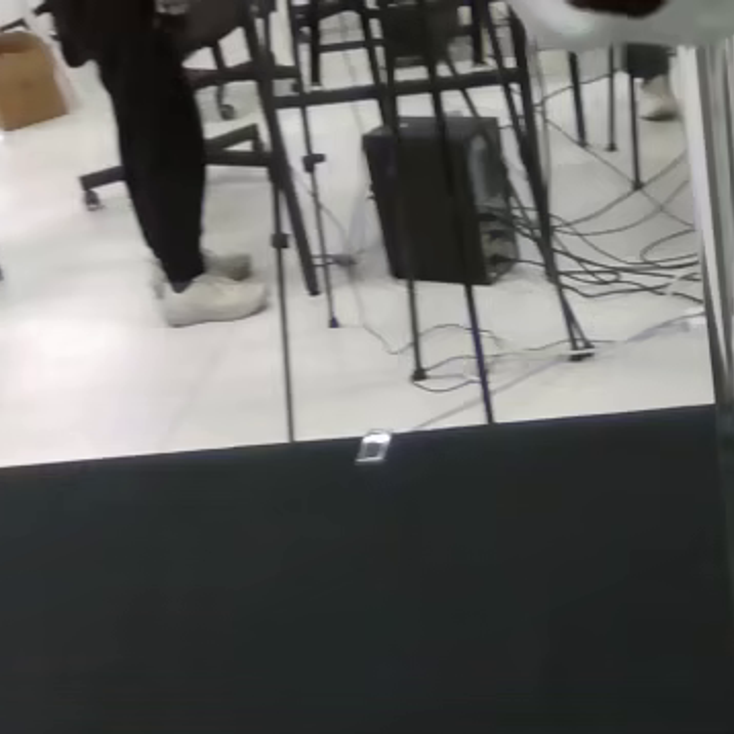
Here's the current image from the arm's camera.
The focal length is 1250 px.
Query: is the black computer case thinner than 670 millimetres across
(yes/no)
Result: Yes.
